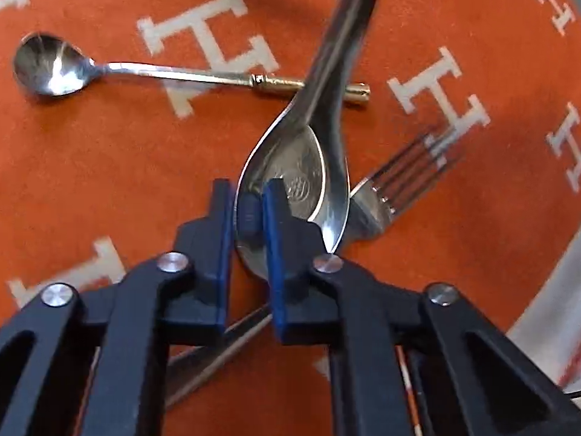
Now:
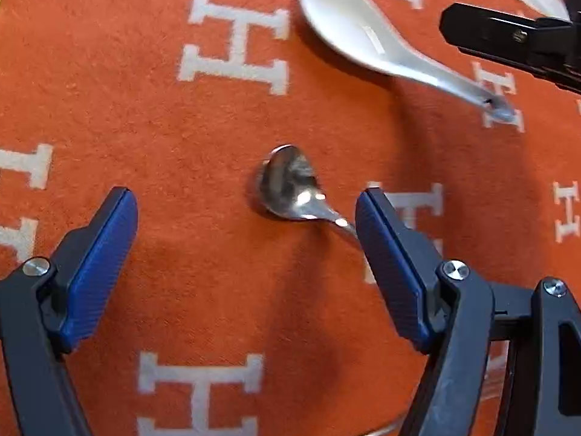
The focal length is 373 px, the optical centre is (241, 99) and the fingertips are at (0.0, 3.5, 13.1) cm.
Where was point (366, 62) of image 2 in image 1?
out of view
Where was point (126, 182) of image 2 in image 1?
out of view
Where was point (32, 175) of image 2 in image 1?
out of view
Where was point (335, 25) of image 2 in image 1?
out of view
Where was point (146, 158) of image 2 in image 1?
out of view
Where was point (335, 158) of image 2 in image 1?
[93, 21]
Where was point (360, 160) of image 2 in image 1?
[119, 9]
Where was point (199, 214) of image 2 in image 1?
out of view
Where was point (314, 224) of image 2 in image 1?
[94, 86]
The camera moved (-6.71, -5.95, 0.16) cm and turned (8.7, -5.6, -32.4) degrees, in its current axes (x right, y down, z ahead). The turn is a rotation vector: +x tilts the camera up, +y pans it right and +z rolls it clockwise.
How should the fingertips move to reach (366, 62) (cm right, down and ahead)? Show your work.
Same point in image 1: out of view, so can't triangulate
Depth by eye ≈ 16.5 cm
Right of the camera ≈ 5.8 cm
Down from the camera ≈ -1.7 cm
From the fingertips = (right, down, depth) - fingertips = (5.8, -1.7, 16.5) - (0.0, 3.5, 13.1) = (5.8, -5.2, 3.4) cm
Between the fingers? no
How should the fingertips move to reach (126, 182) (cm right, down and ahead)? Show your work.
Same point in image 1: out of view, so can't triangulate
Depth by eye ≈ 12.8 cm
Right of the camera ≈ -4.2 cm
Down from the camera ≈ 3.0 cm
From the fingertips = (right, down, depth) - fingertips = (-4.2, 3.0, 12.8) - (0.0, 3.5, 13.1) = (-4.2, -0.5, -0.3) cm
Between the fingers? maybe
